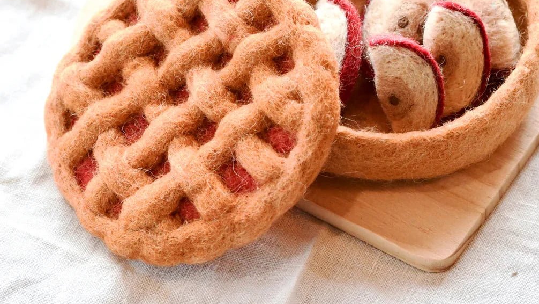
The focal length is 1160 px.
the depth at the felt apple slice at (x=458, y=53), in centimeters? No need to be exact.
57
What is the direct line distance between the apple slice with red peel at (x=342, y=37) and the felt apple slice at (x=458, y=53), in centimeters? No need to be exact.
6
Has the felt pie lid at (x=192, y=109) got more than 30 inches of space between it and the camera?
Nope
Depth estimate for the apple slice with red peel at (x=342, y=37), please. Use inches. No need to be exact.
23
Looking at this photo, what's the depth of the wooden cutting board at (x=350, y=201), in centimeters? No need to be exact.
58
